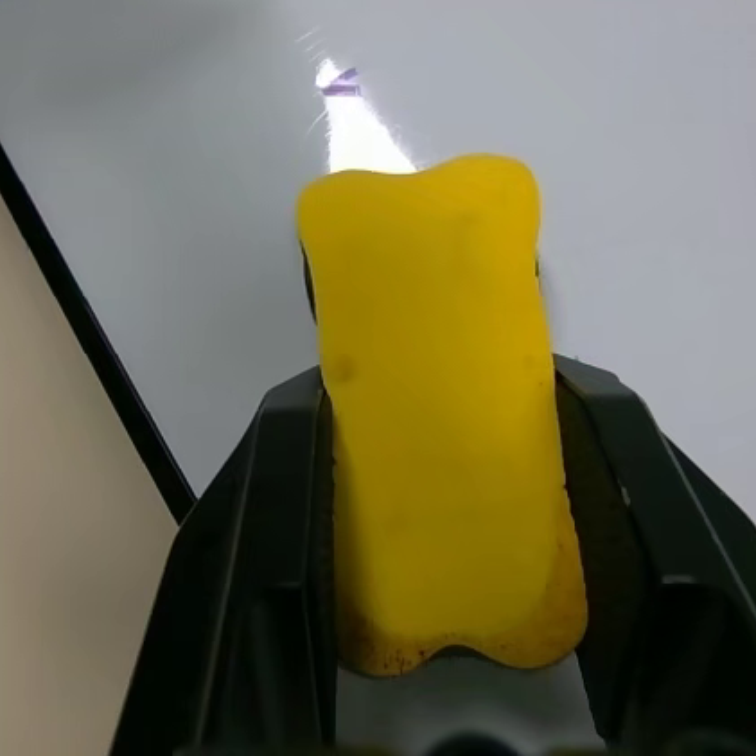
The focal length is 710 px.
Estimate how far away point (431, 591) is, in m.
0.077
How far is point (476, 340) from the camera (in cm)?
8.8
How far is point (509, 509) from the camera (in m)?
0.080
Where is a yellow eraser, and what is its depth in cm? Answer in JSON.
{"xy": [455, 539], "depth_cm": 7.9}
